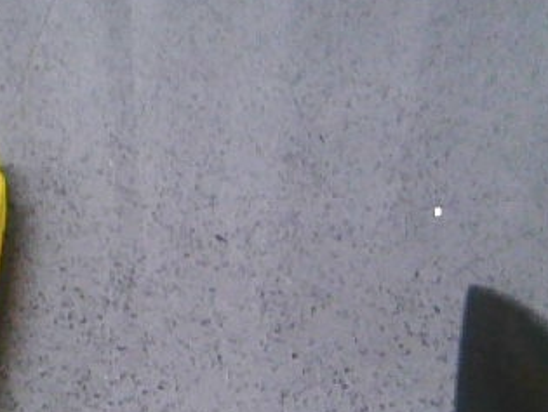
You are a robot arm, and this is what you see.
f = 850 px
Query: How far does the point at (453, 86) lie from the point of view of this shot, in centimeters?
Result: About 51.4 cm
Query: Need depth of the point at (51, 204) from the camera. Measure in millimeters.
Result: About 412 mm
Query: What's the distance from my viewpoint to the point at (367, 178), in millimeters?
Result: About 442 mm
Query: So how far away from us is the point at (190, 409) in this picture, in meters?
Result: About 0.328 m
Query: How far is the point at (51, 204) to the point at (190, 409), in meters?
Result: About 0.137 m
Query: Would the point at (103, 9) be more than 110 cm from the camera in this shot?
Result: No
